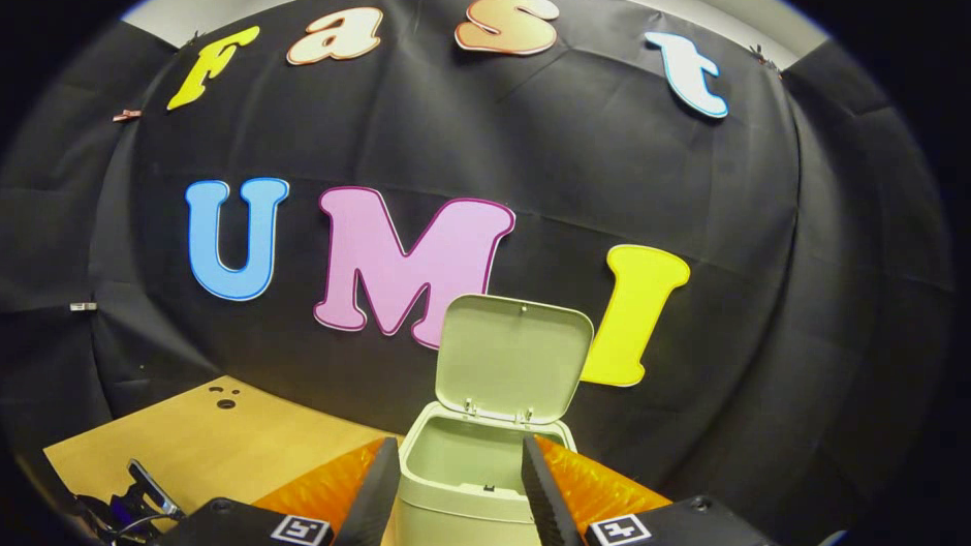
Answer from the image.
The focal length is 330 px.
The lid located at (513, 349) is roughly 18.7 centimeters across.
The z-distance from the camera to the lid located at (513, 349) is 40.6 centimeters.
